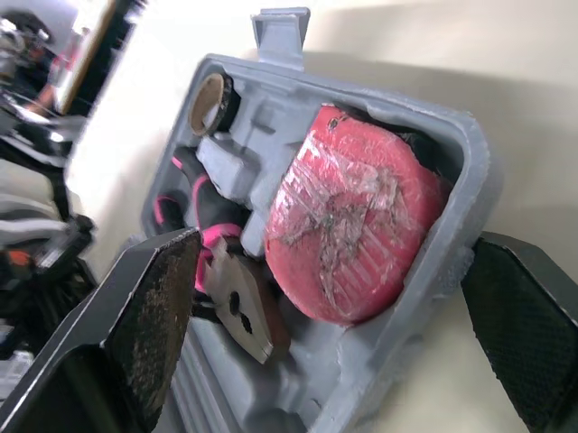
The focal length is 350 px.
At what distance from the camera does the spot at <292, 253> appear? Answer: 0.110 m
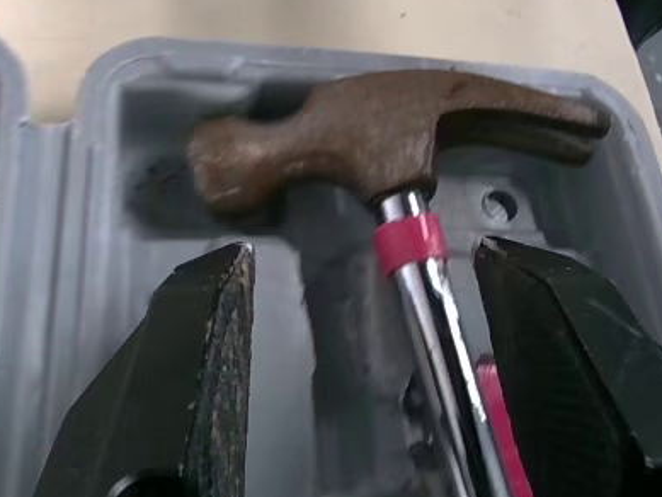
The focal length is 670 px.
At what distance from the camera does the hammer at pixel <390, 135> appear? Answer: 0.116 m
